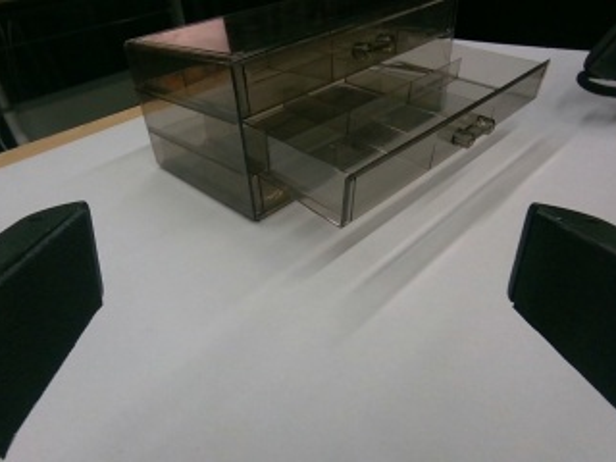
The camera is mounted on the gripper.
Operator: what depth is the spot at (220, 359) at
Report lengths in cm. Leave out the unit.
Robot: 19.1
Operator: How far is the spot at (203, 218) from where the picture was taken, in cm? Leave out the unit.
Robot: 28.5
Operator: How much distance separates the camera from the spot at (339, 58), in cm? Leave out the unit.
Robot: 27.7
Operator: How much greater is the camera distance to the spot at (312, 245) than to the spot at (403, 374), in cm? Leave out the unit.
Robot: 7.4
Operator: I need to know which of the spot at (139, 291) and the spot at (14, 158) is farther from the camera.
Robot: spot at (14, 158)
